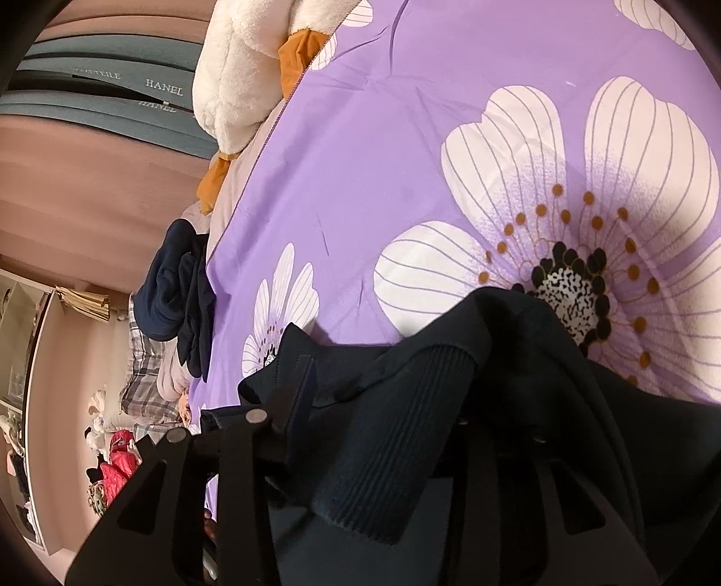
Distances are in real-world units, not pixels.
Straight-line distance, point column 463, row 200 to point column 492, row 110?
Around 65 mm.
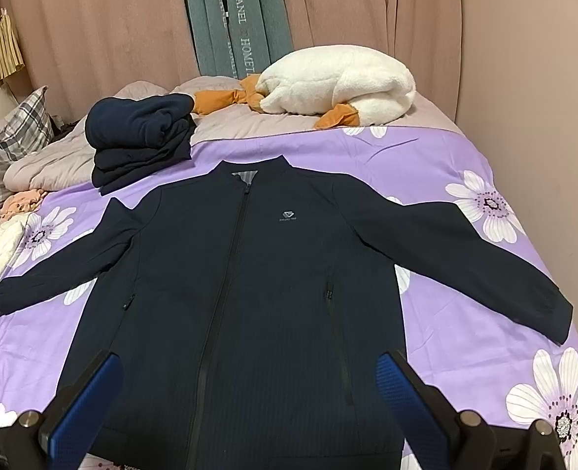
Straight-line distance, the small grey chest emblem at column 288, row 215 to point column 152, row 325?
Around 313 mm.
